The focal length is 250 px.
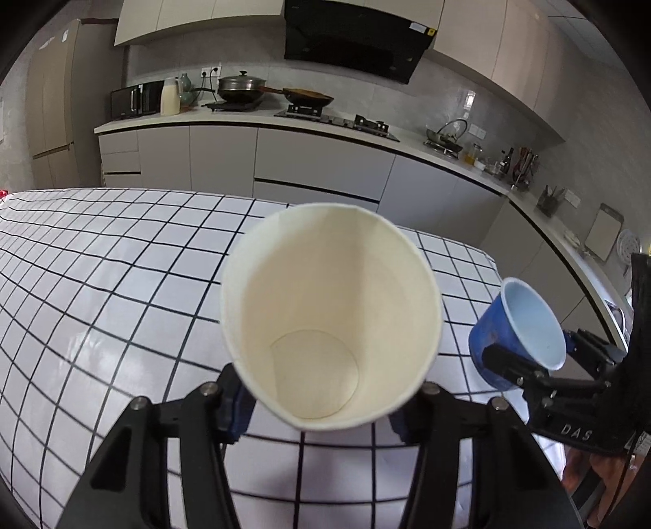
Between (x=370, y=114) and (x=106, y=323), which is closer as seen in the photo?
(x=106, y=323)

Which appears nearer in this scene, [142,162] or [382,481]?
[382,481]

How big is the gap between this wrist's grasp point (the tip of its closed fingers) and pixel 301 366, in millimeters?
22

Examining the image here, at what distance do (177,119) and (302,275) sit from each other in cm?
159.1

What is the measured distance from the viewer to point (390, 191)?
140.0cm

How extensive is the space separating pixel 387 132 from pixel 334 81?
1.847 feet

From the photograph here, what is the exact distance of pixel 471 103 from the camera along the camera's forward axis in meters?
1.299

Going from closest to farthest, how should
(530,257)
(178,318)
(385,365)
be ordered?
1. (385,365)
2. (178,318)
3. (530,257)

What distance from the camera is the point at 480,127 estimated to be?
4.659 feet

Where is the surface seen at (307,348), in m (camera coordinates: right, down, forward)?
(-0.006, 0.043, 0.145)

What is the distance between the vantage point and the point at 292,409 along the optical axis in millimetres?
124

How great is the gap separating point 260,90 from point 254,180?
24.27 inches

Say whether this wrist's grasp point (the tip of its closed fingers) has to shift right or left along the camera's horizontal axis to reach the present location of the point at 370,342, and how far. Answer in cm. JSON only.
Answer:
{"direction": "right", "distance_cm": 2.8}

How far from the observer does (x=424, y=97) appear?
135.5 cm

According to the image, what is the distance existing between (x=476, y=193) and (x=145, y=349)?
1.765 meters

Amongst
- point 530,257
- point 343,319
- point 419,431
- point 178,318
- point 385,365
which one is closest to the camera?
point 419,431

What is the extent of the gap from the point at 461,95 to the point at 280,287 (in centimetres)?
212.4

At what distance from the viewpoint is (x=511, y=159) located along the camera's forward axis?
147.8 centimetres

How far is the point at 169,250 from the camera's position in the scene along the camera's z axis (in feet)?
0.769

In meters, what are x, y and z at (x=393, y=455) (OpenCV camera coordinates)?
(0.053, 0.123, 0.134)

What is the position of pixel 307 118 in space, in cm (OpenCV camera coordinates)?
(-5.8, -92.3, 123.3)

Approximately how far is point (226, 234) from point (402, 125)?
6.001 feet

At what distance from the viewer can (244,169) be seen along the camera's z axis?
1.346 m

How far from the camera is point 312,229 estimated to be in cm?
10.8

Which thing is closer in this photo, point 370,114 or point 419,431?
point 419,431

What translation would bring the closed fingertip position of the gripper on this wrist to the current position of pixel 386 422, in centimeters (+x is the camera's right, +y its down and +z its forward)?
(5.0, 6.9, 2.1)

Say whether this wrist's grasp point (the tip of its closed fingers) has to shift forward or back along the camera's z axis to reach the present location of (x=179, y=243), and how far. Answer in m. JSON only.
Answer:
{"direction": "forward", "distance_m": 0.114}
